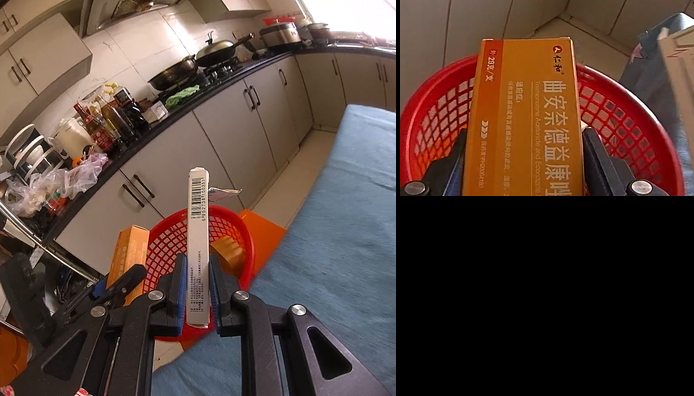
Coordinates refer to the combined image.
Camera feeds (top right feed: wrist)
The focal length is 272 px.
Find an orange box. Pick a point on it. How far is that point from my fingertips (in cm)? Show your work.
Where the fingertips would meet: at (528, 135), depth ≈ 13.1 cm
Orange box: at (524, 151), depth ≈ 9.9 cm
Forward = object depth - fingertip depth = 9.9 - 13.1 = -3.2 cm
Right of the fingertips ≈ -0.1 cm
Down from the fingertips ≈ -0.2 cm
Straight-line distance = sqrt(forward^2 + right^2 + down^2) = sqrt((-3.2)^2 + (-0.1)^2 + (-0.2)^2) = 3.2 cm
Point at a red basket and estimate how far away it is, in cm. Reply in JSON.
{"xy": [637, 124], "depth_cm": 22.6}
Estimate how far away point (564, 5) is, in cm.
182.0
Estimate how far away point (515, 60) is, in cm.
12.6
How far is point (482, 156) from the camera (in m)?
0.10
